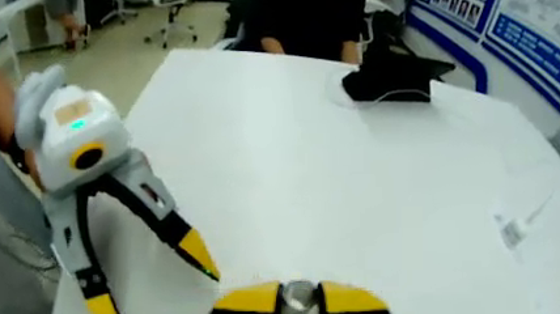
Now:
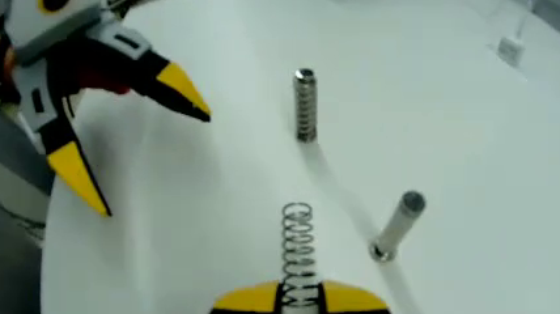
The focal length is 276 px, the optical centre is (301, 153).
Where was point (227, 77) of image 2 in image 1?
[245, 219]
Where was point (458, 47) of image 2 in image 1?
[468, 222]
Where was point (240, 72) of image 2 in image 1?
[259, 217]
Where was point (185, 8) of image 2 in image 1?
[226, 82]
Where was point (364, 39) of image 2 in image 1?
[383, 202]
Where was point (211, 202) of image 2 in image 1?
out of view
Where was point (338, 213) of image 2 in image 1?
out of view
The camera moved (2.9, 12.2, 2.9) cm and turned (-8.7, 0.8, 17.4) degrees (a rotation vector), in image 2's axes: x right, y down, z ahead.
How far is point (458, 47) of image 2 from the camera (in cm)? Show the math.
Match in image 1: (468, 222)
Lens distortion: too large to triangulate
Estimated depth ≈ 32.4 cm
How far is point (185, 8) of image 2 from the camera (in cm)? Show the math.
Match in image 1: (226, 82)
Lens distortion: too large to triangulate
Estimated depth ≈ 44.2 cm
